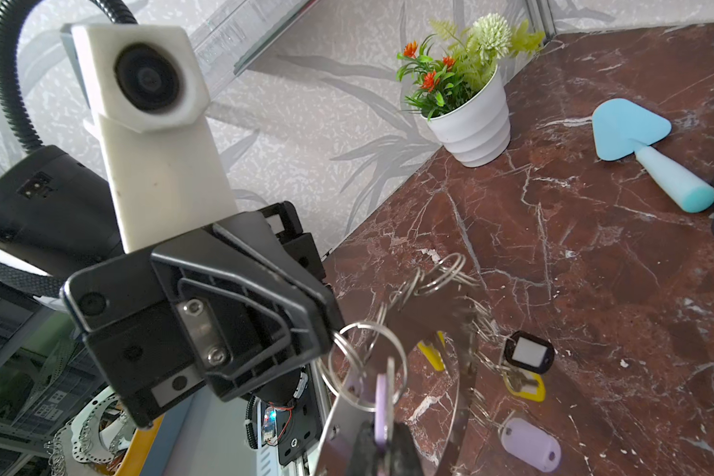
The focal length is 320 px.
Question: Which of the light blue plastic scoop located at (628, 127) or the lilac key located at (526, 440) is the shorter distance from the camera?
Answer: lilac key

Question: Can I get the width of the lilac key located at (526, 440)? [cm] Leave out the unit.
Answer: 2.9

